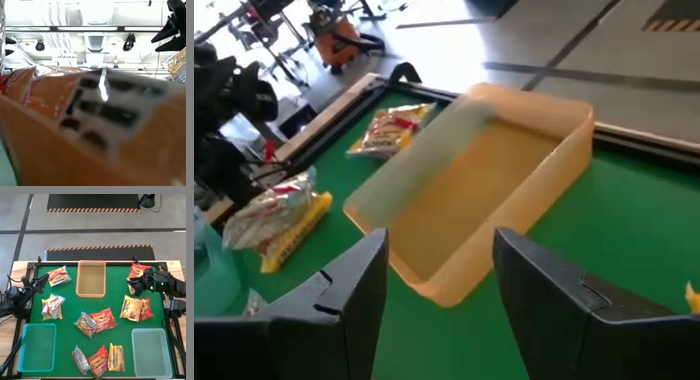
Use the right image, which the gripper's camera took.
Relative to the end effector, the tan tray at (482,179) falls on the right.
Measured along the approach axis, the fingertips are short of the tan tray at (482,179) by 12.7 in.
